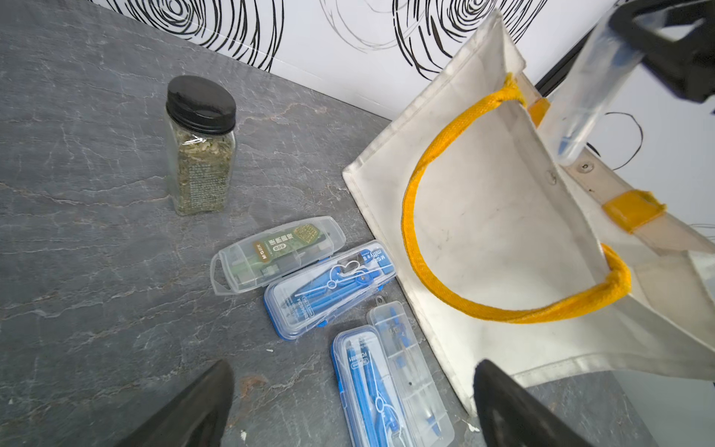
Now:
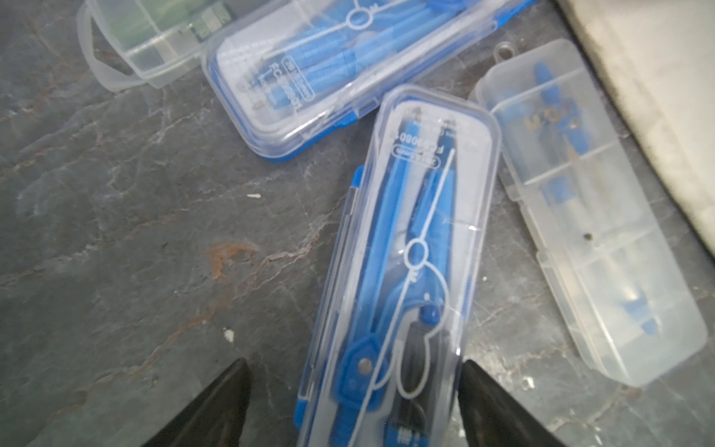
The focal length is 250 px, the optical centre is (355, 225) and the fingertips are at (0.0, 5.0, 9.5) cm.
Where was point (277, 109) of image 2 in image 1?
[297, 317]
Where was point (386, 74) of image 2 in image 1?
[340, 305]
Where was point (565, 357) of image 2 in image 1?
out of view
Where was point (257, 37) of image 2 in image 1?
[291, 285]
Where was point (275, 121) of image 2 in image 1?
[295, 322]
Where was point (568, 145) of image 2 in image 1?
[401, 343]
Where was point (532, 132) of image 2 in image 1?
[389, 335]
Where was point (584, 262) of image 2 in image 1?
[410, 395]
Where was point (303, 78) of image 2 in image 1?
[310, 306]
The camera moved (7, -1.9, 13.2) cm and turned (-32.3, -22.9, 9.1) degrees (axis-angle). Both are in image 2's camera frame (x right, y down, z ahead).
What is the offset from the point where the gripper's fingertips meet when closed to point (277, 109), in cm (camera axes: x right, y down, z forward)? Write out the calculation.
Match in image 1: (297, 317)
Lens distortion: small
Corrected for the turn = (297, 317) rotated by (32.3, 22.9, -9.1) degrees = (404, 170)
Parallax in x = 404 − 277 = 127 px
Pixels from centre = 404 − 355 = 49 px
Depth = (focal length × move right − pixels from centre × move ahead) / parallax = (250 × 7 − 49 × 13.2) / 127 = (1750 − 646.8) / 127 = 1103.2 / 127 = 8.7 cm
Right of the camera ≈ -2.7 cm
Down from the camera ≈ -3.8 cm
Offset = (right, down, depth) − fingertips = (-2.7, -3.8, 8.7) − (0.0, 5.0, 9.5) = (-2.7, -8.8, -0.8) cm
Between the fingers? no
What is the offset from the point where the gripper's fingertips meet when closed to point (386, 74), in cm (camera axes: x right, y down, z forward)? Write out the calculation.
Match in image 1: (340, 305)
Lens distortion: small, but non-square pixels can throw off triangulation
Depth by eye ≈ 9.8 cm
Right of the camera ≈ 1.2 cm
Down from the camera ≈ -5.5 cm
Offset = (right, down, depth) − fingertips = (1.2, -5.5, 9.8) − (0.0, 5.0, 9.5) = (1.2, -10.5, 0.3) cm
Between the fingers? no
